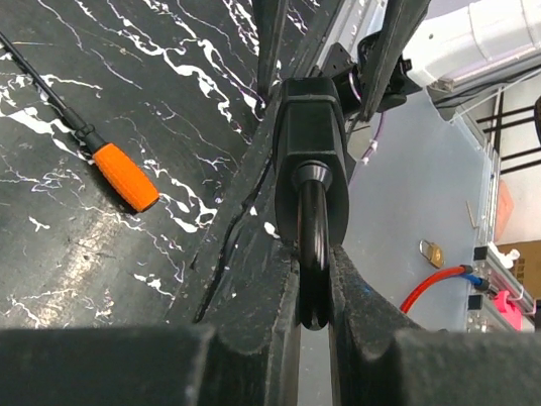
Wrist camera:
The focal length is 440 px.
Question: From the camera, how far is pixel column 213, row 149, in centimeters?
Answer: 48.2cm

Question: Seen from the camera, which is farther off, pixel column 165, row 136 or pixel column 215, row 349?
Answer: pixel column 165, row 136

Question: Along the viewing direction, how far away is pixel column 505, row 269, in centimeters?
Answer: 87.2cm

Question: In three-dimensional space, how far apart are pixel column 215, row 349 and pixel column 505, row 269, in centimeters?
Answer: 98.3cm

